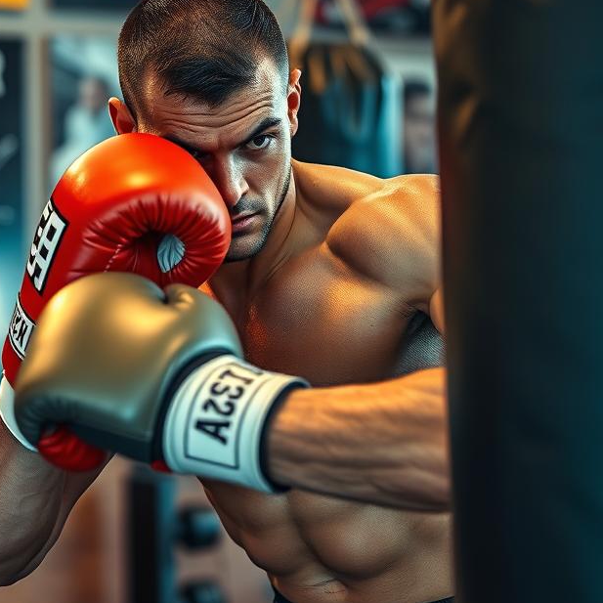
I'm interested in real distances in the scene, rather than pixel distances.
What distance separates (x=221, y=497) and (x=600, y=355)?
1.15m

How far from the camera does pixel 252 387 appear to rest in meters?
1.10

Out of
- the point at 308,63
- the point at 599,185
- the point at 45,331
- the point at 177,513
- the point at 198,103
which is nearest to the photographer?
the point at 599,185

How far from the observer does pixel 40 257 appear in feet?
4.84

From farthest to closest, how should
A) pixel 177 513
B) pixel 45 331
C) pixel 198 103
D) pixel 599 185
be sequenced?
pixel 177 513, pixel 198 103, pixel 45 331, pixel 599 185

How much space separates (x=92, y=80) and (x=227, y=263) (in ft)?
9.32

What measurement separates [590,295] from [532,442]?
0.10 meters

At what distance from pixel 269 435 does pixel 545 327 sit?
0.29 m

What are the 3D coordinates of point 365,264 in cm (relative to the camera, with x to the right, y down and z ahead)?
(8, -5, 179)

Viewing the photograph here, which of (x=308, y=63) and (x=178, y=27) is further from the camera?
(x=308, y=63)

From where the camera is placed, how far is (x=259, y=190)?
1719 mm

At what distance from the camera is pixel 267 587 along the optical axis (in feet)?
16.3

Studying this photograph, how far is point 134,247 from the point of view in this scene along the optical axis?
1.45 meters

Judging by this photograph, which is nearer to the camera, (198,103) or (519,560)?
(519,560)

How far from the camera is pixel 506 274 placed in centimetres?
89

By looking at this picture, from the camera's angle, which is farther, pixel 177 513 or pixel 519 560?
pixel 177 513

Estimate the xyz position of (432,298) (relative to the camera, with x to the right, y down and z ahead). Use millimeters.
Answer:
(155, -4, 1686)

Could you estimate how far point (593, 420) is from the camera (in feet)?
2.81

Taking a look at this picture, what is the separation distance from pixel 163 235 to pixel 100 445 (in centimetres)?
38

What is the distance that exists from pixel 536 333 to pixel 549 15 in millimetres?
195

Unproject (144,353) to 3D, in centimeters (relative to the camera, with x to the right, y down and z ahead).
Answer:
(-12, 4, 112)

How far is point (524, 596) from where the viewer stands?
2.88 ft

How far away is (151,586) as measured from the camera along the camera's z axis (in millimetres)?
4443
